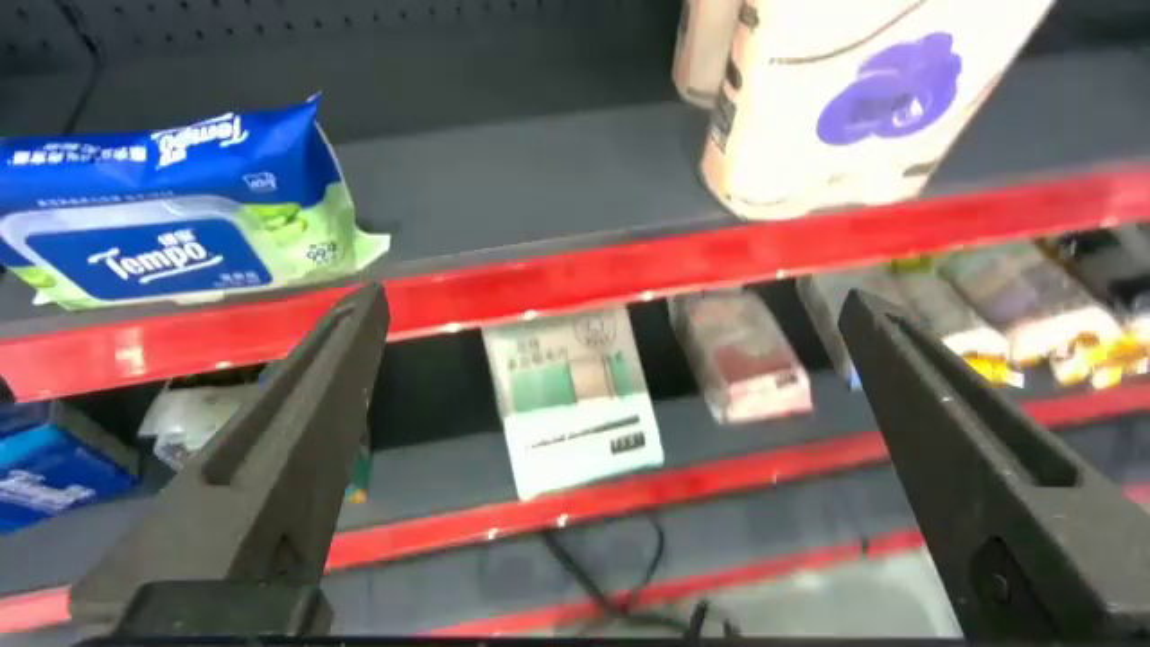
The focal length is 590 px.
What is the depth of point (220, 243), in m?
0.297
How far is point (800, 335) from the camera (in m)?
0.820
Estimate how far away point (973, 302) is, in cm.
83.9
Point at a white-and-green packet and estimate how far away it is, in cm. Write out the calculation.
Pixel: (575, 396)
Endpoints: (500, 415), (644, 381)
Size in pixels = √((644 − 500)² + (415 − 381)²) = 148 px
Physical size ≈ 17.1 cm
Depth = focal length × physical size ÷ size in pixels = 590 × 17.1 ÷ 148 = 68.2 cm
